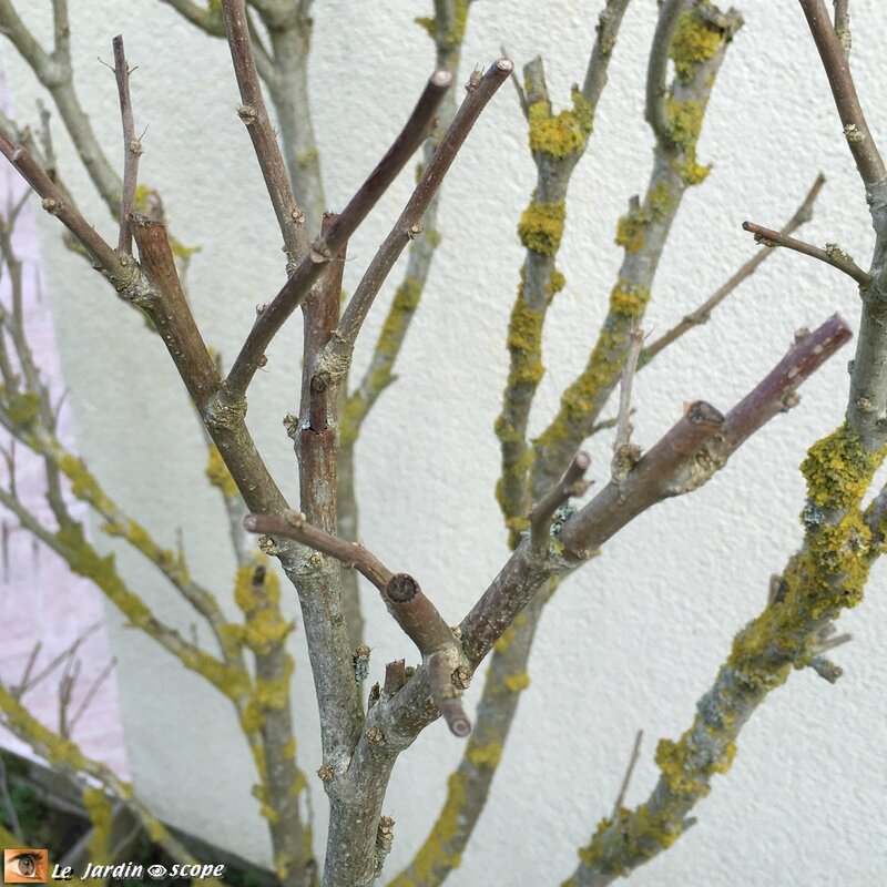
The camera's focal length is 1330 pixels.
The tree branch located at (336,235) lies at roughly 51.2 cm from the camera.
